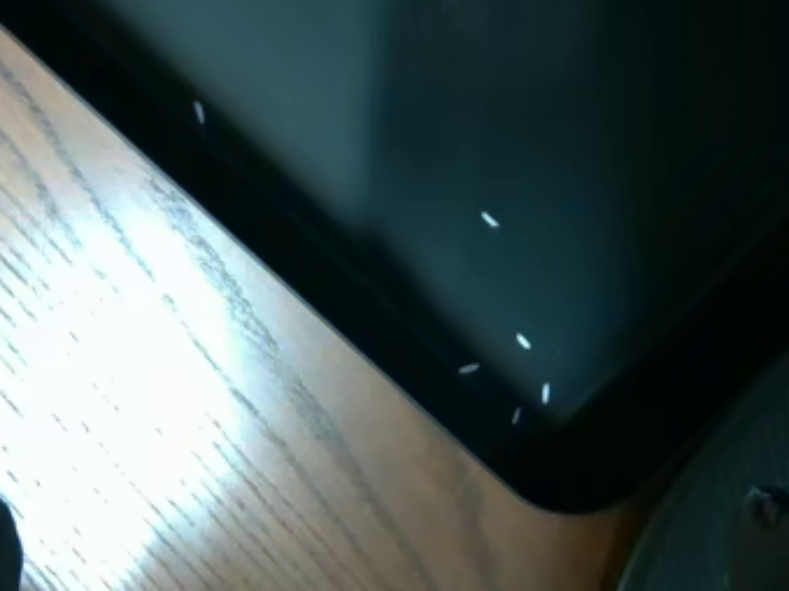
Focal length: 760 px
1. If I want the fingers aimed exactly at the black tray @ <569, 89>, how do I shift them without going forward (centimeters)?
Roughly 5.9 centimeters right and 1.8 centimeters up.
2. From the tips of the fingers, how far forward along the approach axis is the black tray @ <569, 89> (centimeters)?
About 16.0 centimeters along the axis.
